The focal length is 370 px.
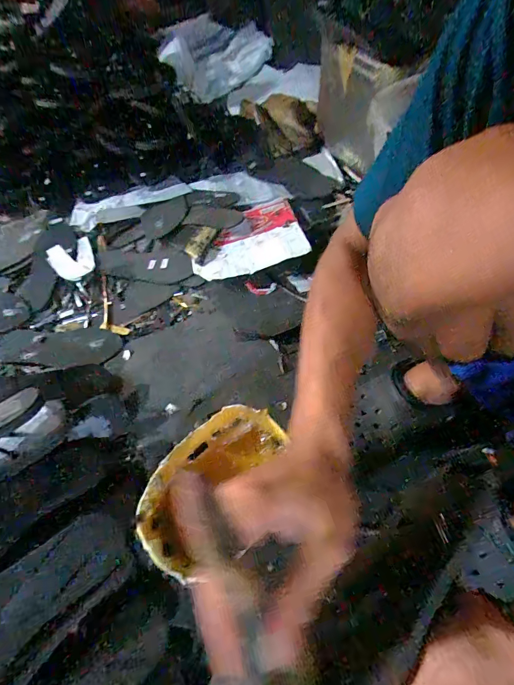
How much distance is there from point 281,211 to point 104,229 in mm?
399

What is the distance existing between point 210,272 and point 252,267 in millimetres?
82

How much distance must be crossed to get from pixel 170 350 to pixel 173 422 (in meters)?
0.141

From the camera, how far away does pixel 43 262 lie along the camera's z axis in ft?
2.501

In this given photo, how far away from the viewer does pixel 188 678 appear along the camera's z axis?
1.259ft

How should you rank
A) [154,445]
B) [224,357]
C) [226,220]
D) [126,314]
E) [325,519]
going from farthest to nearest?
[226,220]
[126,314]
[224,357]
[154,445]
[325,519]

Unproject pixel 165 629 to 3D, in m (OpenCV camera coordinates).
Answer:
(-0.101, 0.320, 0.409)

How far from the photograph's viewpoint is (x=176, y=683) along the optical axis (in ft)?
1.244

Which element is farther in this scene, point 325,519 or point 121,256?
point 121,256

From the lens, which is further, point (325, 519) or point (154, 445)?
point (154, 445)

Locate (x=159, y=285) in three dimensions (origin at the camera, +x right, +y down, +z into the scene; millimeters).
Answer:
(-197, -115, 741)

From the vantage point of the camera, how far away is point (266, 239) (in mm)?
736

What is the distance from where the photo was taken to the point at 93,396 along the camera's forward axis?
1.785 feet

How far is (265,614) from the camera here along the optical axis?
0.191 metres

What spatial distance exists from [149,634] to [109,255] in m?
0.690

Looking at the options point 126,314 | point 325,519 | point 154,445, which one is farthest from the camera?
point 126,314

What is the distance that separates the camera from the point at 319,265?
14.43 inches

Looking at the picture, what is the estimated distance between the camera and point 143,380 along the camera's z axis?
608 mm

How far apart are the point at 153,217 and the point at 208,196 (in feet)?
0.452

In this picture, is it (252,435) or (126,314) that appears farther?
(126,314)

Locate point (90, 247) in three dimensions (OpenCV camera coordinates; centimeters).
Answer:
(-36.7, -20.9, 81.1)

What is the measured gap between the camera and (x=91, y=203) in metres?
0.821

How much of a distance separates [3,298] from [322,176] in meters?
0.725
